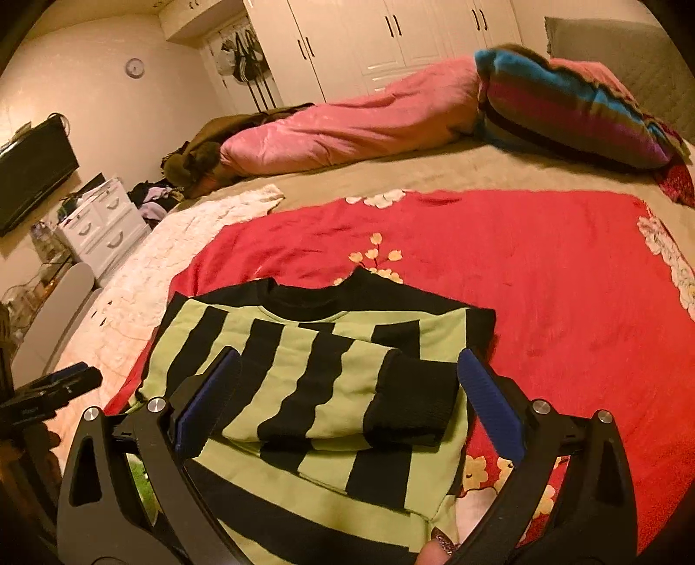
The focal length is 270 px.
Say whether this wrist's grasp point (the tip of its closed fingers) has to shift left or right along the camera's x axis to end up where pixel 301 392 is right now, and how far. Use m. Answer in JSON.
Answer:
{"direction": "left", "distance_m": 0.040}

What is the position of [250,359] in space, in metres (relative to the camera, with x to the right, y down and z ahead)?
(-0.102, 0.087, 0.260)

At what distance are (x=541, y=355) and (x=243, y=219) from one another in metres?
0.616

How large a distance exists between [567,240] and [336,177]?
51.9 centimetres

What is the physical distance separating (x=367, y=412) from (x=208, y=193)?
107.6cm

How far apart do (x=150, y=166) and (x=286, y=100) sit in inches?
54.48

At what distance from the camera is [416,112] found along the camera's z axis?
0.546m

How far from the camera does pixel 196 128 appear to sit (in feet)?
7.232

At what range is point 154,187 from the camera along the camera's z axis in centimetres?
146.0

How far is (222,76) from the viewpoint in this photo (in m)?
2.332

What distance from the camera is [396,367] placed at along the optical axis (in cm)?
17.8

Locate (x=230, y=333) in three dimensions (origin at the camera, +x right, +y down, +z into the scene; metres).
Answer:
(-0.135, 0.065, 0.285)

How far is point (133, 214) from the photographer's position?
50.99 inches

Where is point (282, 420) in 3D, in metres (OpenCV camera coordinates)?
(-0.050, 0.111, 0.182)

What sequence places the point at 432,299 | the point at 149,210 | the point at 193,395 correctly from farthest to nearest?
the point at 149,210 > the point at 432,299 > the point at 193,395

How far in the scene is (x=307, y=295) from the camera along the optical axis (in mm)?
310

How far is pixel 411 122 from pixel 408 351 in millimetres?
559

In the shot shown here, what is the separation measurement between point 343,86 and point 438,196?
226.2 centimetres

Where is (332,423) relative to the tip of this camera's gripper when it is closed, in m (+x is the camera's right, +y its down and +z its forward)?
(-0.012, 0.065, 0.036)

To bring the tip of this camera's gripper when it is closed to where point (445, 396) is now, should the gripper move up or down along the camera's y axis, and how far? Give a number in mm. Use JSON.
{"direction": "down", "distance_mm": 42}

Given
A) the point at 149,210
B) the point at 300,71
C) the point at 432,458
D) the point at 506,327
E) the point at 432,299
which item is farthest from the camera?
the point at 300,71

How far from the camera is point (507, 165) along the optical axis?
459 mm

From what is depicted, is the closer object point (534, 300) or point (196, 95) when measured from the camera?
point (534, 300)

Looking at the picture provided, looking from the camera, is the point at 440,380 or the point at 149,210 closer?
the point at 440,380

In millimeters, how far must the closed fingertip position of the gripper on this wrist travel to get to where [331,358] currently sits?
101

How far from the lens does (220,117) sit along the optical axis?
2.829 ft

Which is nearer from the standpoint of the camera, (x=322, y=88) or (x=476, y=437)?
(x=476, y=437)
